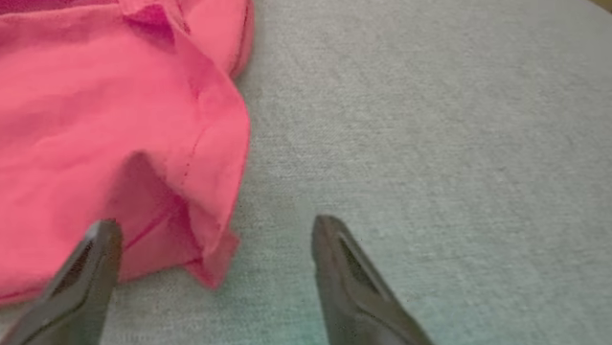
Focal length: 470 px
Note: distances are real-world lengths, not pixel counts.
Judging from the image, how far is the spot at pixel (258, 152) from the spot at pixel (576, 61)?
around 18.0 centimeters
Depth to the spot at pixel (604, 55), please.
around 27.6 centimeters
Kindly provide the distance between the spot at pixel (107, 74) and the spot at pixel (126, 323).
around 9.7 centimeters
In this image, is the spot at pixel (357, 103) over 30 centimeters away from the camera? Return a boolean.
false
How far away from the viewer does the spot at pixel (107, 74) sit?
around 16.7 centimeters
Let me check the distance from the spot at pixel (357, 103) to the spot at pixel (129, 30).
around 10.2 centimeters
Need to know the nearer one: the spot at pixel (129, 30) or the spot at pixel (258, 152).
the spot at pixel (258, 152)
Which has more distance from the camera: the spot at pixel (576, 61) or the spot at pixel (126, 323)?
the spot at pixel (576, 61)
